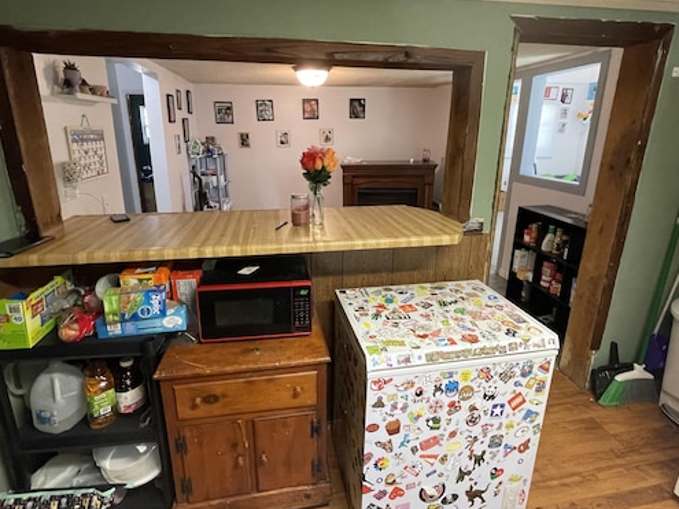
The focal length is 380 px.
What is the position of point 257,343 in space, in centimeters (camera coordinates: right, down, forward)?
(-32, 34, 150)

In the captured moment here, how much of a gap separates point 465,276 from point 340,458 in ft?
3.47

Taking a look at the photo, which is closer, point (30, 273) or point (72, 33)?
point (72, 33)

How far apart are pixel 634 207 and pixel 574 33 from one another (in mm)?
983

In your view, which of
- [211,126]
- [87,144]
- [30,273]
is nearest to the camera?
[30,273]

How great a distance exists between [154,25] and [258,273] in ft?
3.24

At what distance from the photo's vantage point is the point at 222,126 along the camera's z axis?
207 inches

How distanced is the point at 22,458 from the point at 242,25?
1832mm

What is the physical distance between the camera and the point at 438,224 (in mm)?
1672

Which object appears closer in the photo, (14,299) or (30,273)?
(14,299)

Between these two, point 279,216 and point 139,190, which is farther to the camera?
point 139,190

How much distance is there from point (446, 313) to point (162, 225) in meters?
1.26

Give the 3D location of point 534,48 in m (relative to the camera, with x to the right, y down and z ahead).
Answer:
(1.42, -1.51, 2.65)

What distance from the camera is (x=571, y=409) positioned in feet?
7.35

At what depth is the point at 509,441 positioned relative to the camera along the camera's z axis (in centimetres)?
149

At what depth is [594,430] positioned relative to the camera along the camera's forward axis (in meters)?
2.10

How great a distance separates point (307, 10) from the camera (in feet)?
4.50

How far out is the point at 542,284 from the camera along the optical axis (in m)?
2.85

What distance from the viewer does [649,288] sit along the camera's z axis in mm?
2207

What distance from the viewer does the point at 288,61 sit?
143 cm

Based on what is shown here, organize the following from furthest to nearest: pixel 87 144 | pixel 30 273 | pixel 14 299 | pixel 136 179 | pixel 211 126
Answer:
pixel 211 126 > pixel 136 179 > pixel 87 144 > pixel 30 273 > pixel 14 299

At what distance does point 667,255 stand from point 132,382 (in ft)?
8.82

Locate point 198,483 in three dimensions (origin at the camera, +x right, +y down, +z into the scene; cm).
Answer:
(-55, 88, 153)
